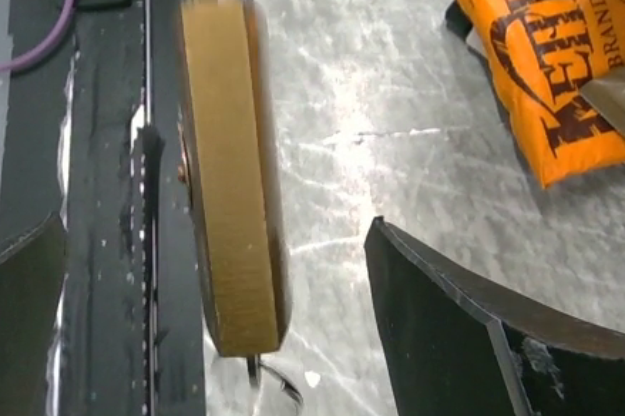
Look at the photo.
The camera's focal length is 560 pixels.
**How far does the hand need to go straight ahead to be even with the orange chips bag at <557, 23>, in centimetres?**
23.9 centimeters

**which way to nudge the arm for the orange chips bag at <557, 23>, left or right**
Right

